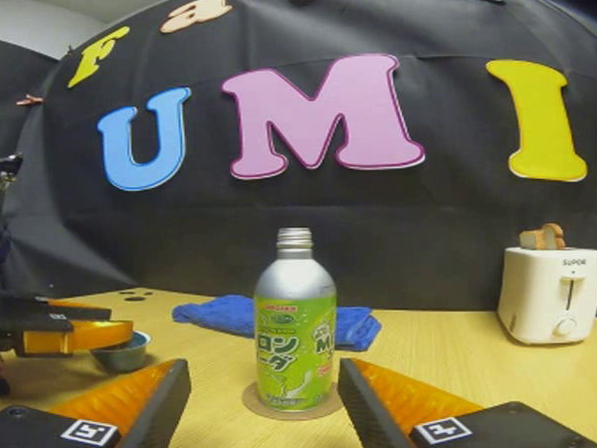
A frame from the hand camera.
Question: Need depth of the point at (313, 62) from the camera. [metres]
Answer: The depth is 0.524 m.

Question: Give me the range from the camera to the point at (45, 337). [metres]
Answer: I'd say 0.182 m.

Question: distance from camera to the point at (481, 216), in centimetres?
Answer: 49.7 cm.

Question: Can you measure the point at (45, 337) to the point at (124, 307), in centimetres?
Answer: Best guess: 40.7 cm.

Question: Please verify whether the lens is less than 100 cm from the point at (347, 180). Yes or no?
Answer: Yes.

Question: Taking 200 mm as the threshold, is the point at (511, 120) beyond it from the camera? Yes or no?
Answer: Yes.

